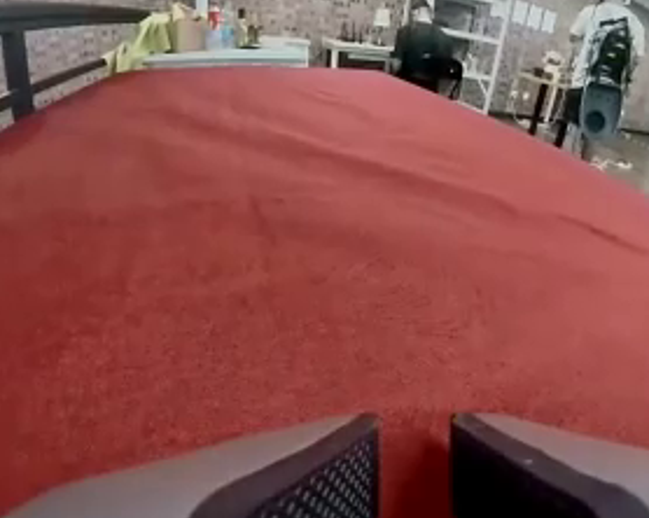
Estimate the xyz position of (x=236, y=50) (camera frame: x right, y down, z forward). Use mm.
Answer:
(-410, -877, 1403)

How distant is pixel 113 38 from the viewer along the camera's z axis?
9.972ft

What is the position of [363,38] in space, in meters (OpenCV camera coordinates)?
(0.301, -2.260, 3.244)

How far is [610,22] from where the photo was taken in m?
1.52

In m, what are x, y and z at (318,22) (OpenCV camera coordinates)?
(-0.160, -2.309, 3.104)

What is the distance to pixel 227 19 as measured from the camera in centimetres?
136.6

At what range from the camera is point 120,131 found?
0.43m

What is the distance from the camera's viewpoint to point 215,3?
2.86 meters

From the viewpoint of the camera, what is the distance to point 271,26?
307.1 cm

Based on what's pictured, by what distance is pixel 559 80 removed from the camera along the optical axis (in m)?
2.14

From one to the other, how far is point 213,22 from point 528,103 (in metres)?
4.28

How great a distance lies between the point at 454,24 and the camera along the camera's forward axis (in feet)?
10.27

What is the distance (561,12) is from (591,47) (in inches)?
105.50

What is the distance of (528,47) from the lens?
349.6 centimetres
